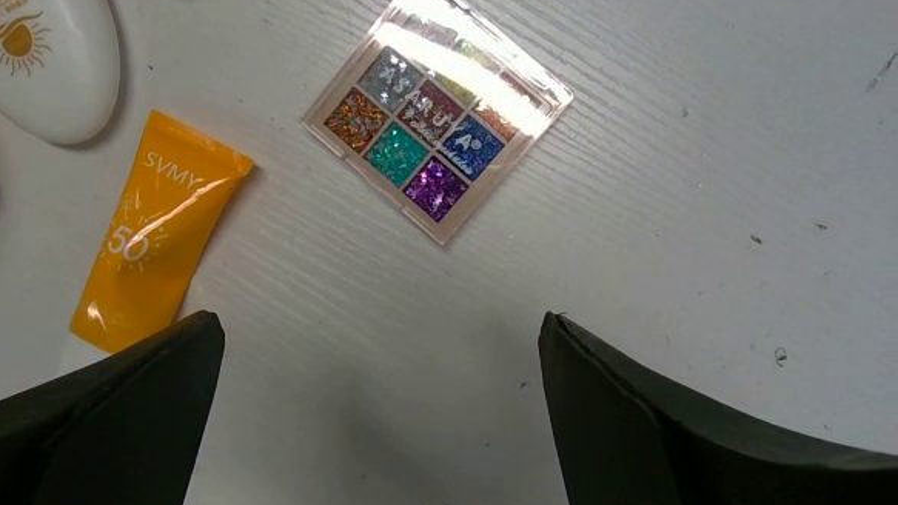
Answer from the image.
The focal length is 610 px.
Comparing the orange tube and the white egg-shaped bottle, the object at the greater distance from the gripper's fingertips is the white egg-shaped bottle.
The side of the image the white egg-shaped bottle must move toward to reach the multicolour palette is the right.
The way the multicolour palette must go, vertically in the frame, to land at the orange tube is down.
